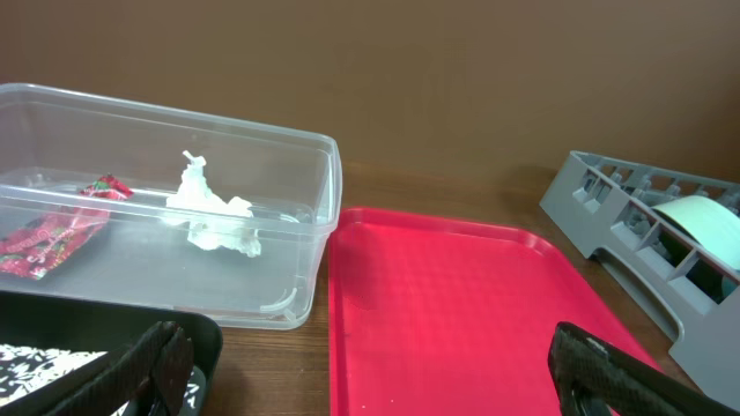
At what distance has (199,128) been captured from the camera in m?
0.383

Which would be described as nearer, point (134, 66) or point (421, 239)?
point (421, 239)

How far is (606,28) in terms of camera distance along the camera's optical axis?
54.8 cm

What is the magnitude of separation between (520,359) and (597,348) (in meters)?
0.285

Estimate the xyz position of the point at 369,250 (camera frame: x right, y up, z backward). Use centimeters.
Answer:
(-0.2, -4.6, -41.9)

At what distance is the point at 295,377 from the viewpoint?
0.885 feet

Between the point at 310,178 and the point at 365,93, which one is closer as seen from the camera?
the point at 310,178

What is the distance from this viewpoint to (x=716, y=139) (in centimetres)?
67.0

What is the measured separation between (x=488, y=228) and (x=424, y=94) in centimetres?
22.6

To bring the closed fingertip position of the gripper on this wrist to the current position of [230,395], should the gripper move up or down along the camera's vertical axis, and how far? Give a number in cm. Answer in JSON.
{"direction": "down", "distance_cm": 9.1}

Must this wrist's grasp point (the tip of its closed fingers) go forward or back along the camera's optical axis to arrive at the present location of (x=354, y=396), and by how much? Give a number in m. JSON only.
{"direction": "forward", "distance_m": 0.171}

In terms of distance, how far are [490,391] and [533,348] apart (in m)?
0.076

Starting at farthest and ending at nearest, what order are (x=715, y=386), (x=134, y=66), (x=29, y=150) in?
(x=134, y=66) → (x=29, y=150) → (x=715, y=386)

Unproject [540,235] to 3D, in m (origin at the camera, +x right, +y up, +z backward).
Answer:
(0.247, -0.038, -0.545)

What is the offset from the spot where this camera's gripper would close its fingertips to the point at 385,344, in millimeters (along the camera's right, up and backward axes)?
(13, -79, -215)

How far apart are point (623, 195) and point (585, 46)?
244mm

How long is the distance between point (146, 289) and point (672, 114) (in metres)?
0.806

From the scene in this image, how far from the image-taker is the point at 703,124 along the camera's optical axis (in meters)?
0.651

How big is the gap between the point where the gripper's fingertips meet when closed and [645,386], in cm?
5.8

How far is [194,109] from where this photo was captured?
54.8 centimetres

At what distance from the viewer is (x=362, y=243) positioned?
1.402 feet

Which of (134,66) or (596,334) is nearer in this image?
(596,334)

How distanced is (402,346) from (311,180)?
0.686ft

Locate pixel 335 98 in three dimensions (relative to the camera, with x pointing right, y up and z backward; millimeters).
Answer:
(-53, 166, -563)

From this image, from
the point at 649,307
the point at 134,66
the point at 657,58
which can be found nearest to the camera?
the point at 649,307

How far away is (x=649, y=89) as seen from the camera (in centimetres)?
60.6

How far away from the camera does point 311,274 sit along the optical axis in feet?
0.983
